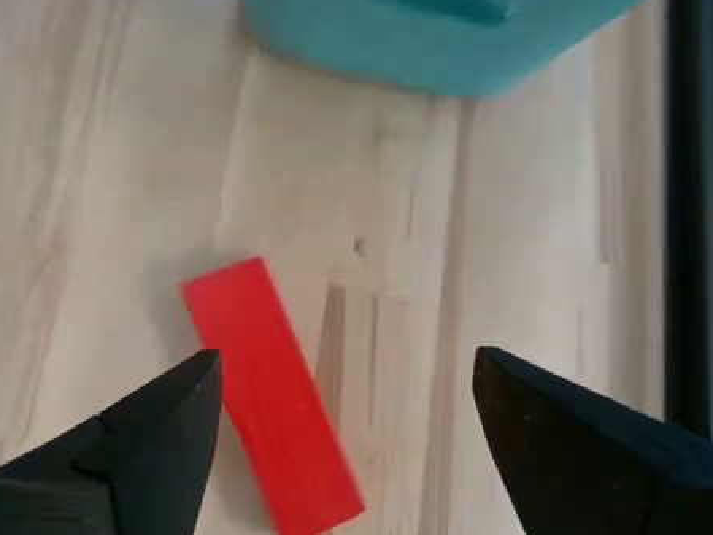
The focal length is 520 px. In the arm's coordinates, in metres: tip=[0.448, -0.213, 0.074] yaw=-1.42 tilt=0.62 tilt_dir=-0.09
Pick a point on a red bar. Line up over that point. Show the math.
Red bar: at (272, 405)
Going straight down, the gripper lands at: (305, 380)
Offset right in the picture ≈ -0.010 m
Offset up in the picture ≈ -0.008 m
Picture right, in the arm's axes = (cos(yaw), sin(yaw)) = (cos(-1.42), sin(-1.42)) = (0.150, -0.989)
Picture up, in the arm's axes = (-sin(yaw), cos(yaw)) = (0.989, 0.150)
Move = offset right × picture right + offset up × picture up = -0.010 × (0.150, -0.989) + (-0.008) × (0.989, 0.150) = (-0.009, 0.009) m
Goal = tip + move = (0.448, -0.213) + (-0.009, 0.009) = (0.439, -0.204) m
Length of the move = √((-0.009)² + 0.009²) = 0.013 m
Lined up before the move (within 0.02 m)? 0.013 < 0.02, so yes
